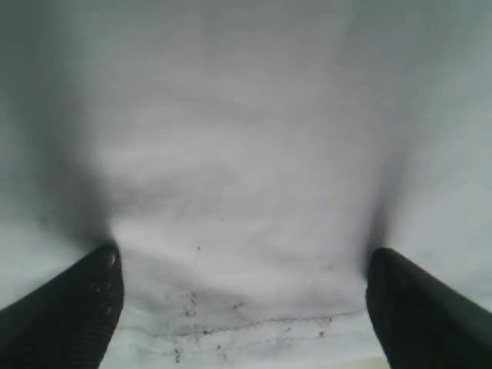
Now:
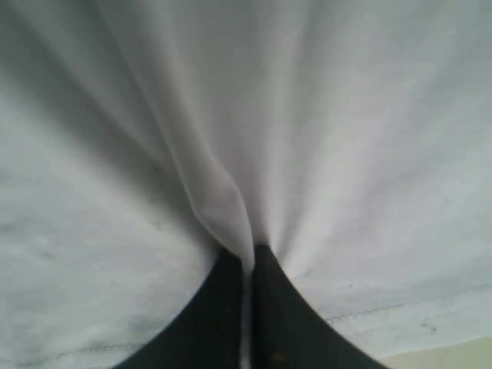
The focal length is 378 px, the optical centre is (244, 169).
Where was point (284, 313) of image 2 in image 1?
on the gripper
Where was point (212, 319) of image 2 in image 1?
on the gripper
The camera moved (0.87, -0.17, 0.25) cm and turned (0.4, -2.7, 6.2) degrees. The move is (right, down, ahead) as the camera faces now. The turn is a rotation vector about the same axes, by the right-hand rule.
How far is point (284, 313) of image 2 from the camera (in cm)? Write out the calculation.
Same point in image 1: it moves with the camera, so can't triangulate
Estimated depth ≈ 7.9 cm
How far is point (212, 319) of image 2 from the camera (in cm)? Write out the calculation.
Same point in image 1: it moves with the camera, so can't triangulate
Estimated depth ≈ 7.7 cm
